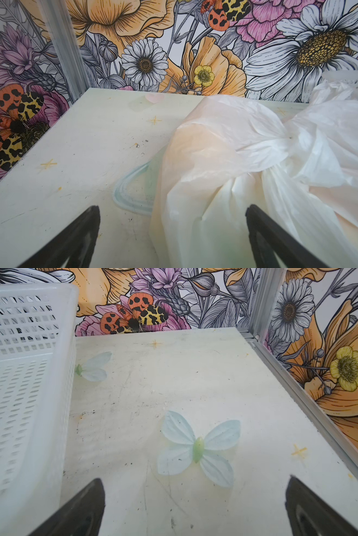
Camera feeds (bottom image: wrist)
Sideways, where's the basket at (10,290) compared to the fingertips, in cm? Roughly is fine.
27 cm to the left
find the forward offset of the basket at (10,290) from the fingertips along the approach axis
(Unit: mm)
approximately 246 mm
